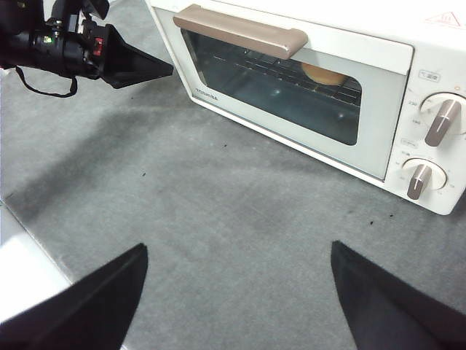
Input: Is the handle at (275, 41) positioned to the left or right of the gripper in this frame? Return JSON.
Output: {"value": "right"}
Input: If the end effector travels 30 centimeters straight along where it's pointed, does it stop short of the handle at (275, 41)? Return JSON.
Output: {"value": false}
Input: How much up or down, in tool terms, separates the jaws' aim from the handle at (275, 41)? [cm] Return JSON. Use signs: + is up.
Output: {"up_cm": 7.5}
